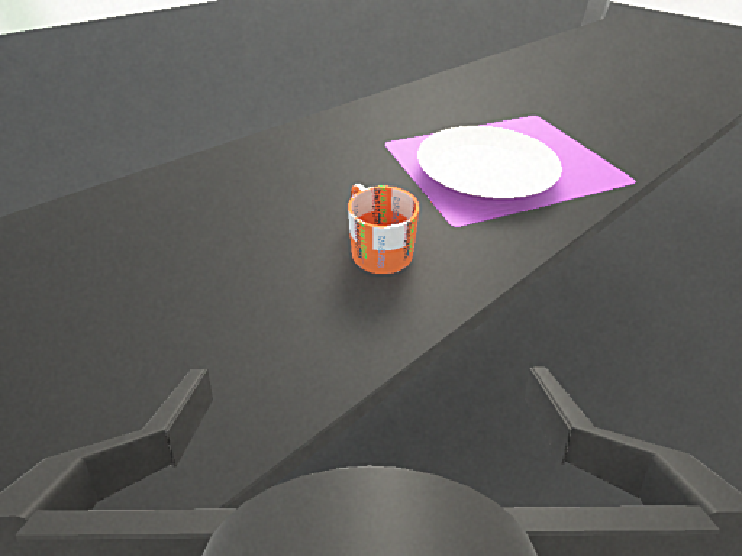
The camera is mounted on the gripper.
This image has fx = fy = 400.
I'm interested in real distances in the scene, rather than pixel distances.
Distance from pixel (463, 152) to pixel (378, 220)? 0.24 meters
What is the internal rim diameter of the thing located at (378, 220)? 0.07 meters
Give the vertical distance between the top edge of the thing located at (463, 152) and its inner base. 0.02 meters
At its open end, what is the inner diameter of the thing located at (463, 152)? 0.21 meters
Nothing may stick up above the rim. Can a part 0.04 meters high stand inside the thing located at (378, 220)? yes
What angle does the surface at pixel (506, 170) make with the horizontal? 0 deg
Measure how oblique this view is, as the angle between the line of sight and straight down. 44 deg
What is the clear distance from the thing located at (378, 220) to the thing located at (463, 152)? 0.10 meters
